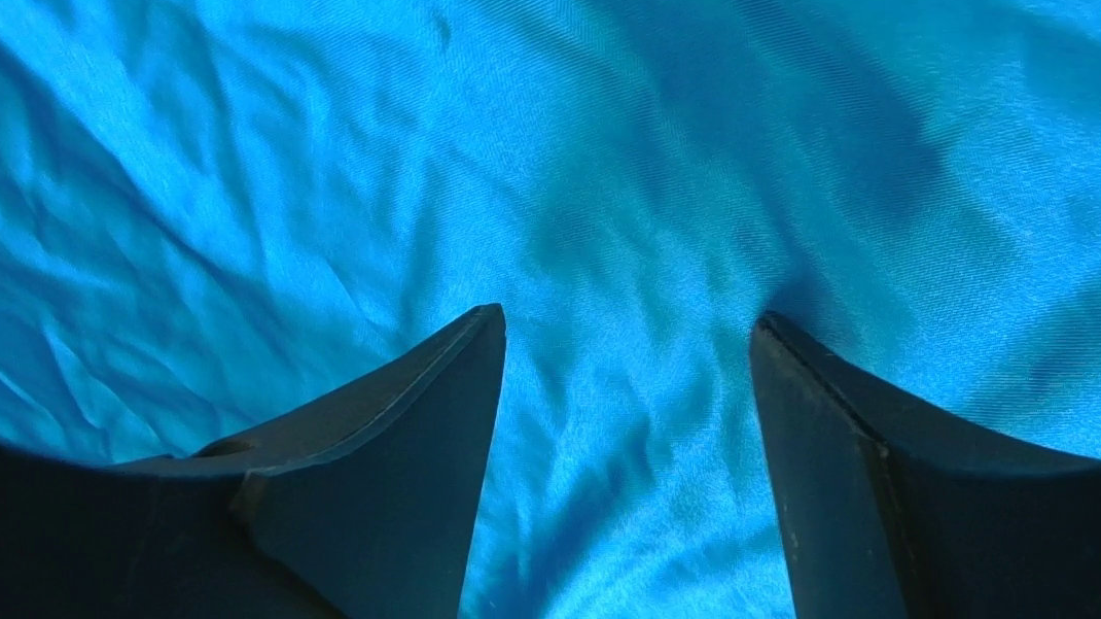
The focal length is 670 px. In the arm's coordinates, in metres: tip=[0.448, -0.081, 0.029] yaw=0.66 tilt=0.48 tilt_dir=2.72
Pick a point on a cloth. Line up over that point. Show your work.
Cloth: at (644, 107)
Spot straight below the gripper: (636, 302)
Offset right in the picture ≈ 0.003 m
Offset up in the picture ≈ 0.048 m
Picture right, in the arm's axes = (cos(yaw), sin(yaw)) = (cos(0.66), sin(0.66)) = (0.790, 0.613)
Picture up, in the arm's axes = (-sin(yaw), cos(yaw)) = (-0.613, 0.790)
Move = offset right · picture right + offset up · picture up = 0.003 · (0.790, 0.613) + 0.048 · (-0.613, 0.790) = (-0.027, 0.040) m
Goal = tip + move = (0.448, -0.081) + (-0.027, 0.040) = (0.421, -0.041) m
Distance to move = √((-0.027)² + 0.040²) = 0.048 m
Lined up to begin with (within 0.02 m)? 0.048 ≥ 0.02, so no
